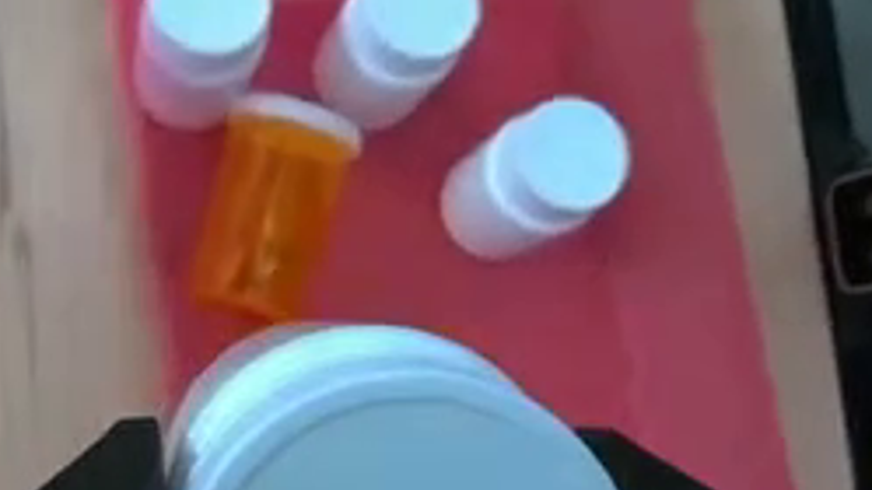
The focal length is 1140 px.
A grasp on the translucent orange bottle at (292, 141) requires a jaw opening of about 1.6 inches.
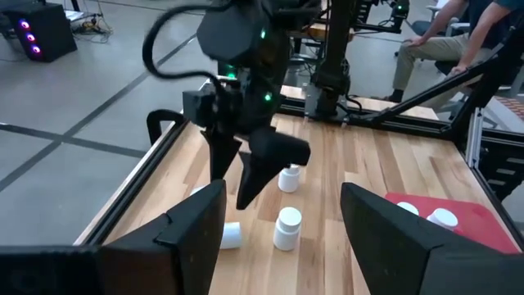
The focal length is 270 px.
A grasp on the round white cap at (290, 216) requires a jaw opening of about 1.4 inches.
